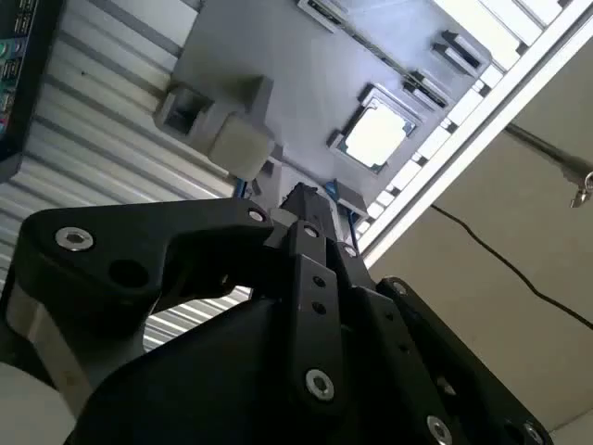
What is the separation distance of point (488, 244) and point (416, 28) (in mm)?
1276

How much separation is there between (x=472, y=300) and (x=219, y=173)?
1481 millimetres

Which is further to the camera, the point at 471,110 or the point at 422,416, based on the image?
the point at 471,110

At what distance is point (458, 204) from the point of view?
4.180ft

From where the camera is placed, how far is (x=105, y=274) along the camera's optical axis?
6.8cm

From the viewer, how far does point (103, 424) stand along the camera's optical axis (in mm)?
51

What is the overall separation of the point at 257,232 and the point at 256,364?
0.044m

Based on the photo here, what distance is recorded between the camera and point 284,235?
12.2 cm

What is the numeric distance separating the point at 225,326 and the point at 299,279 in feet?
0.074

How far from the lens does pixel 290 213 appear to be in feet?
0.462

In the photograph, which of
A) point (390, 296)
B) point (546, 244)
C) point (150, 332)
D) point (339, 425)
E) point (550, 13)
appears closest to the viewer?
point (339, 425)

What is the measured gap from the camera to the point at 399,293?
11.5cm

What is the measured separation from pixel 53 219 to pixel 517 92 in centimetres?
36.0

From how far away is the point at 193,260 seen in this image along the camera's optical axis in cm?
9.7

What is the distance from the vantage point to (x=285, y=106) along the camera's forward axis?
0.317 metres

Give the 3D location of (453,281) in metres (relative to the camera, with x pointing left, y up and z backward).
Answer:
(-0.636, -0.244, -1.468)

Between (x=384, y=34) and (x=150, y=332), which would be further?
(x=150, y=332)

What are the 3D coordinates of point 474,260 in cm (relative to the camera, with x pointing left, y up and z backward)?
(-69.3, -15.2, -140.7)

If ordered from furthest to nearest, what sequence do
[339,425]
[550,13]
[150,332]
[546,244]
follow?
[546,244] > [150,332] > [550,13] > [339,425]

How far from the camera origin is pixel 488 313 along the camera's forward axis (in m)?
1.577

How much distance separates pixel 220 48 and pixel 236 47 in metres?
0.013

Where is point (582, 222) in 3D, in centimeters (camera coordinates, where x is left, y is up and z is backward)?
(-104.3, -0.5, -131.7)

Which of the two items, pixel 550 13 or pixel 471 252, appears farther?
pixel 471 252
